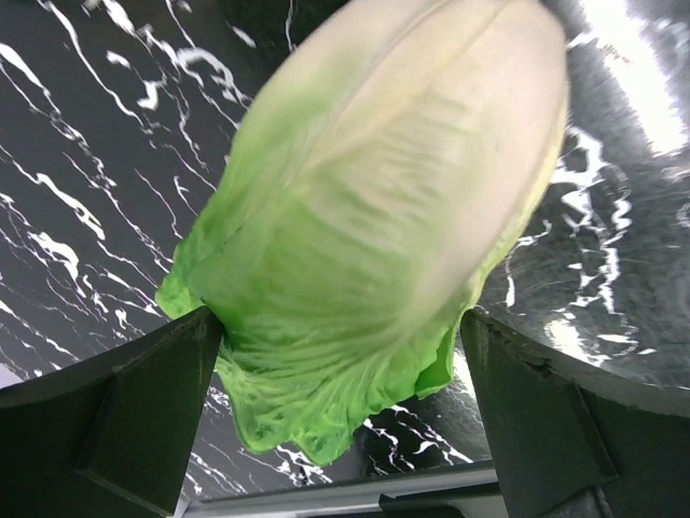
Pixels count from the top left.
1. Pick the farther one: the surface at column 11, row 393 or the surface at column 132, row 172.
surface at column 132, row 172
2. Which of the surface at column 456, row 442 and the surface at column 210, row 278 is the camera farther from?
surface at column 456, row 442
3. What depth would a depth sensor at the camera report for the surface at column 21, row 442 in inches? Leave out the unit.
2.3
4. What's the range from the camera to the surface at column 342, row 339 in inches? Leave out the unit.
5.2
5. What is the distance between the camera and the surface at column 665, row 220 in inches? Leave out the unit.
6.6
